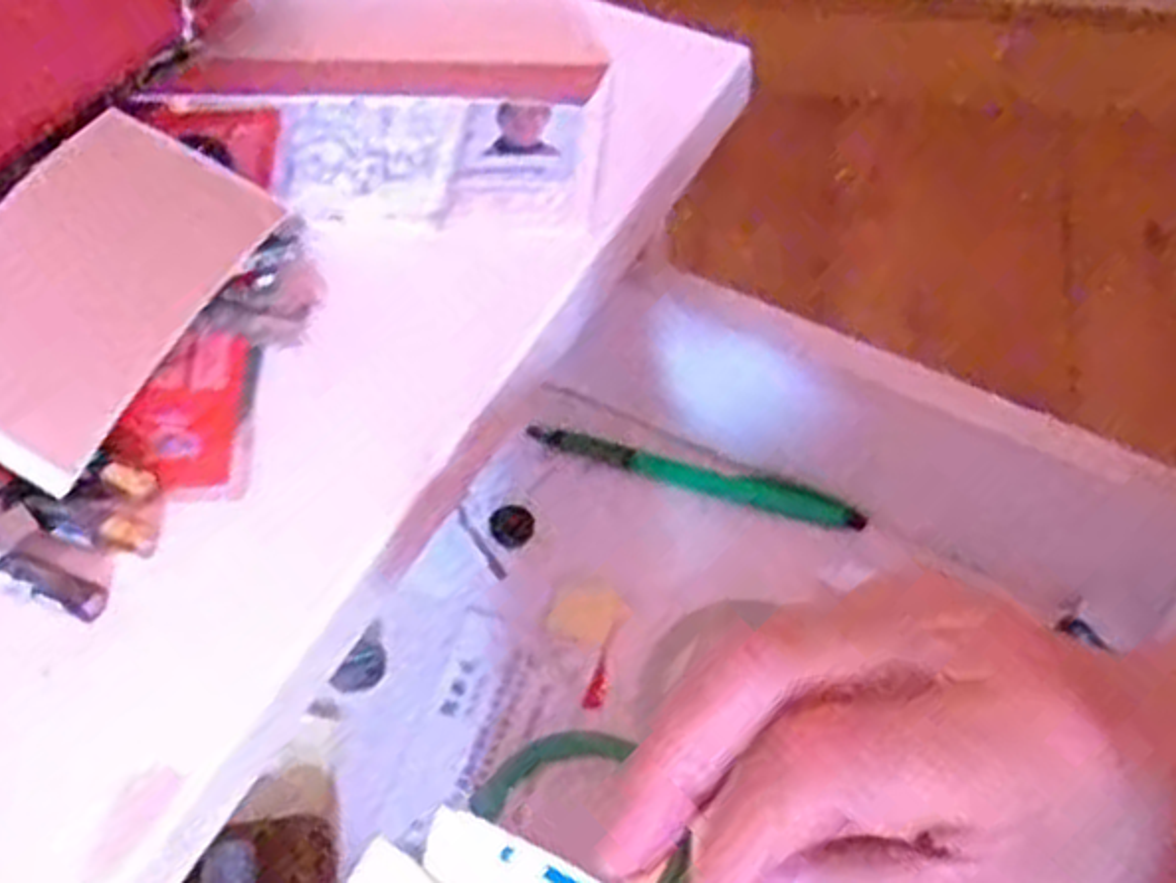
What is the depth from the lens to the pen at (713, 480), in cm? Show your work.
Edges: (527, 434), (866, 519)
Actual size parallel to the image plane ≈ 13.9 cm
Apparent size = √((866 - 527)² + (519 - 434)²) = 349 px
Focal length ≈ 1510 px
Depth = focal length · actual size / apparent size = 1510 · 13.9 / 349 = 60.1 cm
